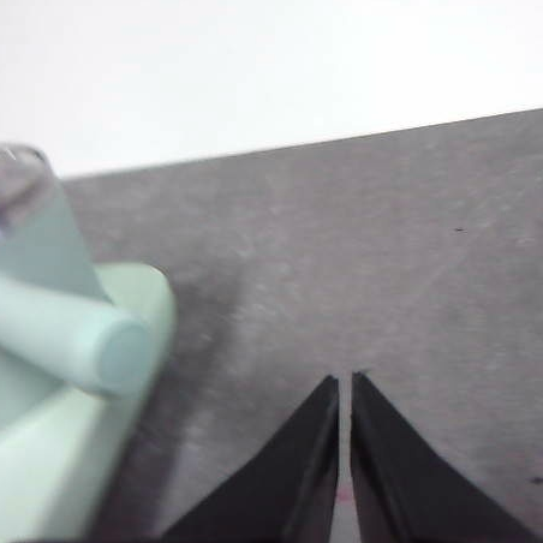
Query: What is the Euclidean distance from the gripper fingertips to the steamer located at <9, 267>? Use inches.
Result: roughly 7.2 inches
